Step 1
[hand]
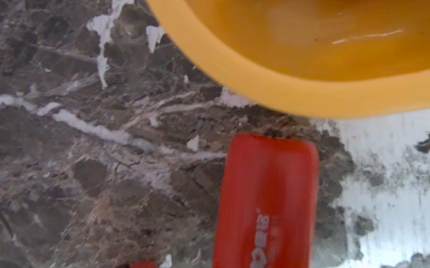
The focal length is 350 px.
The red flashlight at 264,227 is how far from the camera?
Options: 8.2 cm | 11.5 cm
11.5 cm
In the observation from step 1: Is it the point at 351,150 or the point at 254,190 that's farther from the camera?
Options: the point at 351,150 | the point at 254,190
the point at 351,150
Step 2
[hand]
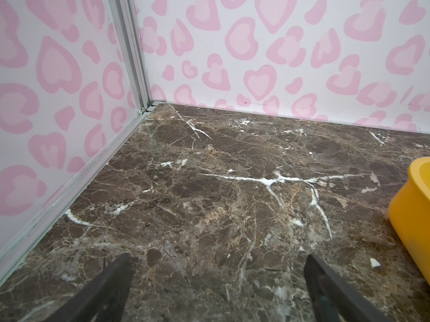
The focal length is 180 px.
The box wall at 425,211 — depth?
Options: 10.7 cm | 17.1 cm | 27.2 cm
17.1 cm
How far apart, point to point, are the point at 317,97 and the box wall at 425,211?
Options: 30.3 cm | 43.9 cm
30.3 cm
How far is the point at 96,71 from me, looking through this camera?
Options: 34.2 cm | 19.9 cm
34.2 cm
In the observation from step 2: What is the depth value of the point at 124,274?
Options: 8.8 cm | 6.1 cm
8.8 cm
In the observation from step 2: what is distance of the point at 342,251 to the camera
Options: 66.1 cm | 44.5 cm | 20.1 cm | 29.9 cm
20.1 cm
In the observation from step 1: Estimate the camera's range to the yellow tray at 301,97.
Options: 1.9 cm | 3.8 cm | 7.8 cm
7.8 cm
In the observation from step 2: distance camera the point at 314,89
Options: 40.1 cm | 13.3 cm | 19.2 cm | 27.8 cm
40.1 cm
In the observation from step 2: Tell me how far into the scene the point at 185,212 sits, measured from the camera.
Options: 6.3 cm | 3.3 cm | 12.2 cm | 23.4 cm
23.4 cm
